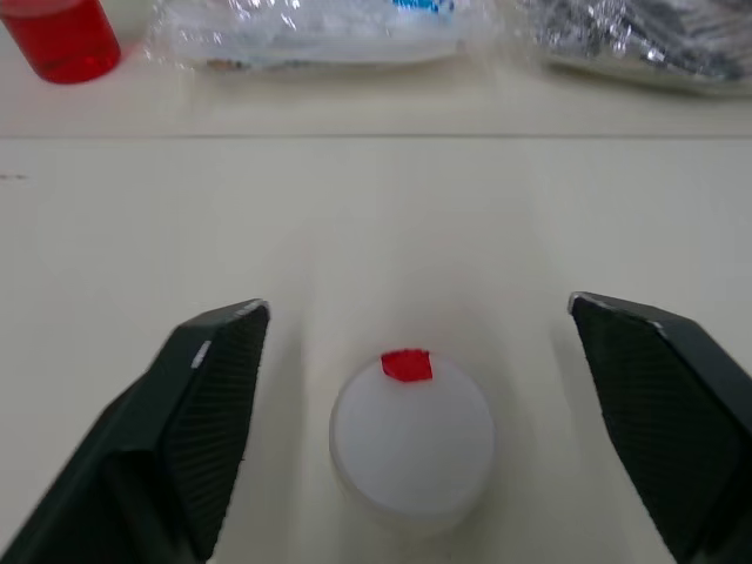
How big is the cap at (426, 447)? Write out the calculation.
True size ≈ 3.6 cm
Endpoints: (345, 384), (483, 492)
Size in the image = √((483 − 345)² + (492 − 384)²) = 175 px
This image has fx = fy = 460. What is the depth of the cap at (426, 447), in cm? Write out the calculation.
Depth = focal length × true size / size in the image = 460 × 3.6 / 175 = 9.5 cm
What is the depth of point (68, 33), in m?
0.185
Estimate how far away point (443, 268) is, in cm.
13.6
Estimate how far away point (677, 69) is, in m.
0.167
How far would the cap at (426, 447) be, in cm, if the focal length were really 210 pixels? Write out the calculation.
Depth = focal length × true size / size in the image = 210 × 3.6 / 175 = 4.3 cm
